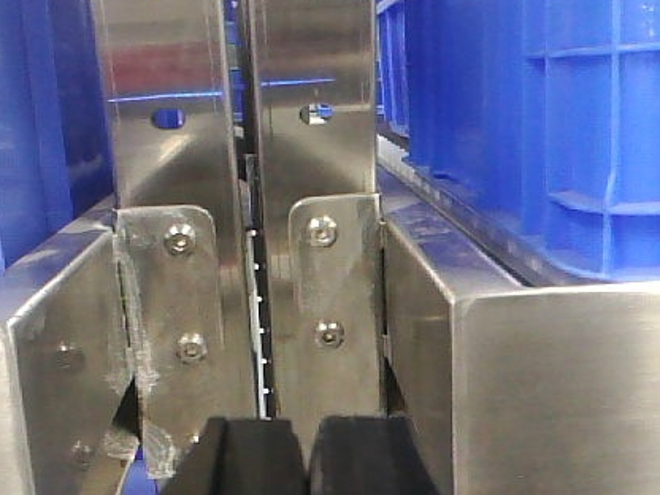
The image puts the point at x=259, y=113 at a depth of 31.0 cm.
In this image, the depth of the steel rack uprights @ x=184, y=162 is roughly 30.9 cm.
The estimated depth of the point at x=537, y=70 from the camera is 32.8 cm.
